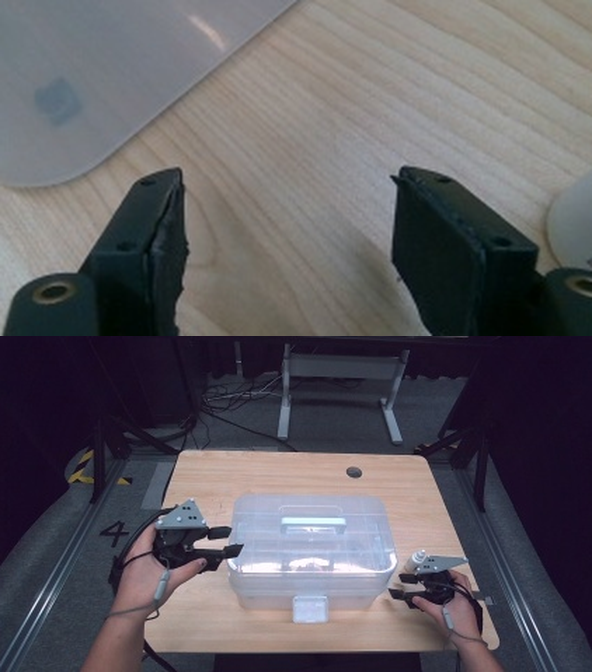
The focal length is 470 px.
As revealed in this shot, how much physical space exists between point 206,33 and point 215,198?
2.20 inches

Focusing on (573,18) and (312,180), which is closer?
(312,180)

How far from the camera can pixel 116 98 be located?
136 millimetres

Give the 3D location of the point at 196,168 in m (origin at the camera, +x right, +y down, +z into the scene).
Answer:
(-0.028, 0.000, 0.128)

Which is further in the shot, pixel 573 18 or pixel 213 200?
pixel 573 18

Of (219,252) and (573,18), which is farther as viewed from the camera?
(573,18)

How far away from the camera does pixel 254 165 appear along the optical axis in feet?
0.421

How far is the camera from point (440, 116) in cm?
13.6

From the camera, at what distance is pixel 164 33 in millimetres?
147

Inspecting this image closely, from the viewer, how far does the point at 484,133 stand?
133 mm

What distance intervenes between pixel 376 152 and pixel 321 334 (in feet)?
0.164

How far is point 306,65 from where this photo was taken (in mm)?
143

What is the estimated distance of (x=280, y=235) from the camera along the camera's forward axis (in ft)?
0.394

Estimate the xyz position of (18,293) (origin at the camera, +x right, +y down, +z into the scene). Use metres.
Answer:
(-0.037, 0.017, 0.059)

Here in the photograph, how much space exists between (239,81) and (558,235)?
92 mm

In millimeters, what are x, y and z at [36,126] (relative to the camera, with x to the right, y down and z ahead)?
(-77, -12, 132)

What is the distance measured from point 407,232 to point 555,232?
0.157 ft

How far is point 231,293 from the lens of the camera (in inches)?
4.48

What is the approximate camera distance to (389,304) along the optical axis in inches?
4.46

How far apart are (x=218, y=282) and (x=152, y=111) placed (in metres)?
0.054

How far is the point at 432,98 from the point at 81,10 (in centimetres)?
11.6
